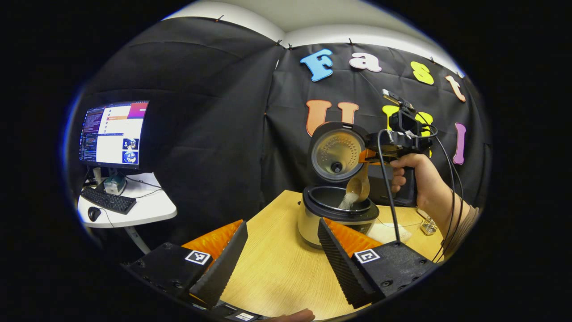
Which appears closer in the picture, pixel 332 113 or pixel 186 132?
pixel 186 132

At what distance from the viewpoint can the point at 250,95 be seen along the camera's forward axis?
2.653 feet

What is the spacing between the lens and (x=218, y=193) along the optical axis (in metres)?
0.78

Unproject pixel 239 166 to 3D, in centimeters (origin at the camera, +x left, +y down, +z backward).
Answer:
(28.8, 2.9, -85.2)

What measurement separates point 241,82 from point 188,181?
75.9cm

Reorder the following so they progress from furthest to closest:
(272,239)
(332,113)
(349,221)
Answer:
(332,113) > (272,239) > (349,221)

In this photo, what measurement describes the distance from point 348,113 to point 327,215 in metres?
0.69

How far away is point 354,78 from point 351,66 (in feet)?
0.42

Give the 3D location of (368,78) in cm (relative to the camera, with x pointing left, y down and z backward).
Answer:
(-51.3, -58.4, -61.2)

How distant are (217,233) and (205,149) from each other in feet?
2.39

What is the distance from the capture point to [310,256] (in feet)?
0.91

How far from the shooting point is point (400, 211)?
1.740 ft

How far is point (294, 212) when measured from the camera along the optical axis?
1.739 ft

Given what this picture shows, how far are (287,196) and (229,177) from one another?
38.1cm

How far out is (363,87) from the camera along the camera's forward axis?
64.5 centimetres

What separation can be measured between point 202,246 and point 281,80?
3.619 feet

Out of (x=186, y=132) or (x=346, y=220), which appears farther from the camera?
(x=186, y=132)

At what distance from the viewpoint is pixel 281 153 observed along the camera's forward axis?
0.91 meters

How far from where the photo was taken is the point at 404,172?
194mm

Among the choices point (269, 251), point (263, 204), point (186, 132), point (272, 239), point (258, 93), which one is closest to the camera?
point (269, 251)

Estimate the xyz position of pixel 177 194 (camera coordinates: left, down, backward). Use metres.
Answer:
(0.613, 0.206, -0.615)

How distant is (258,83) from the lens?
0.83 metres

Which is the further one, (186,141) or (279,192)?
(279,192)
